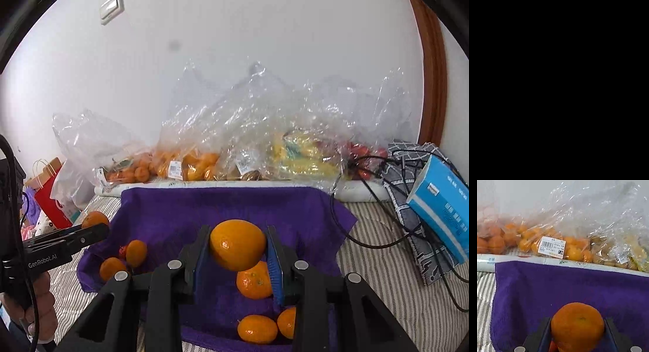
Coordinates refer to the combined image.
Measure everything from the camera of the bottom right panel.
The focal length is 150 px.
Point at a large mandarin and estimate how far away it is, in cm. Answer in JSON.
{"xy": [577, 327], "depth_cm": 9.6}
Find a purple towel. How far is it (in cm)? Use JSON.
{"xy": [604, 290], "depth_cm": 27.4}
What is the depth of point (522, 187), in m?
0.25
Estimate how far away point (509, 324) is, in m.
0.16
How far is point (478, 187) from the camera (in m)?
0.18
